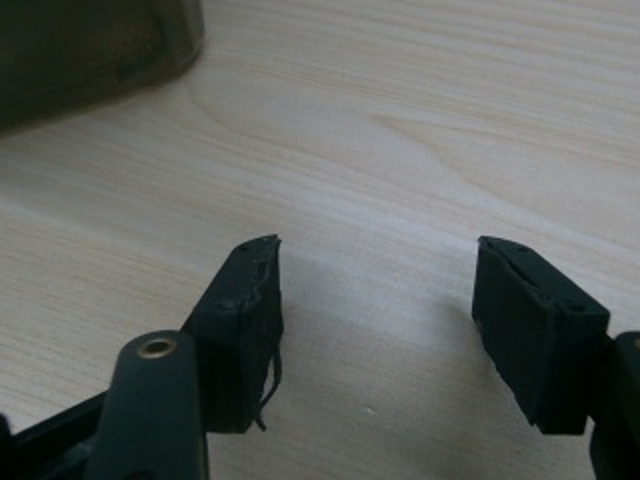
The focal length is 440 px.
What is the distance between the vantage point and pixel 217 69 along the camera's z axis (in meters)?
0.158

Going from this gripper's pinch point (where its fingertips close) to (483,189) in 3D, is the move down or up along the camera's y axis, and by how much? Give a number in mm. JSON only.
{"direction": "up", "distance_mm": 22}

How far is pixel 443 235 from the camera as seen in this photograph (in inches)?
4.80

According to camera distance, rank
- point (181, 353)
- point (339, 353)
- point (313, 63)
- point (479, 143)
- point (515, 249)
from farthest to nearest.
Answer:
point (313, 63) → point (479, 143) → point (339, 353) → point (515, 249) → point (181, 353)

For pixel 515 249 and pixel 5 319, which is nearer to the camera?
pixel 515 249

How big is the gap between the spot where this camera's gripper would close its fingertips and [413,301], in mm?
14

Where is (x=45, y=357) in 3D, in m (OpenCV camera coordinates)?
(-0.067, 0.028, 0.108)

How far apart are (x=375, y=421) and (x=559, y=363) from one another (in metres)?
0.047

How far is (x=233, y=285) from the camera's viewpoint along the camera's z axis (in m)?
0.074

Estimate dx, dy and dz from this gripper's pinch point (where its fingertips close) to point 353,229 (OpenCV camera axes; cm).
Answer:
(-0.4, -1.0, 1.2)

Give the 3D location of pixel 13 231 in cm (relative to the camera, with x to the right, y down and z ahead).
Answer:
(-8.7, -0.3, 12.6)

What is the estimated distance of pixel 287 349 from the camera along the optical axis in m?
0.107

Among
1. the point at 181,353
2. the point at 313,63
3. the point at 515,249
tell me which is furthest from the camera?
the point at 313,63

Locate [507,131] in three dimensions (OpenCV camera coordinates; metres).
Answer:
(0.062, -0.036, 0.140)

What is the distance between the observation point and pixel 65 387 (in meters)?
0.104

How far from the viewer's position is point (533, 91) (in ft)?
0.490

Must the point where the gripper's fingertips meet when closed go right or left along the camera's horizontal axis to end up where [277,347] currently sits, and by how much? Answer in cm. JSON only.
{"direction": "left", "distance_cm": 2.4}

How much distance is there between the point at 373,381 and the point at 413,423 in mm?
13

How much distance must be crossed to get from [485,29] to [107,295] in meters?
0.162

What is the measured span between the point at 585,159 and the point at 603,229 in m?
0.026

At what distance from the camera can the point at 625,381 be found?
58mm

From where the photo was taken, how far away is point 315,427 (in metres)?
0.099

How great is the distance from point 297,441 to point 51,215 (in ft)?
0.311

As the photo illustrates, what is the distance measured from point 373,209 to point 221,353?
2.85 inches

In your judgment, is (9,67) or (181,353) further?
(9,67)

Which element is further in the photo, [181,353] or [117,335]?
[117,335]

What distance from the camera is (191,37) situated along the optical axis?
15.7 cm
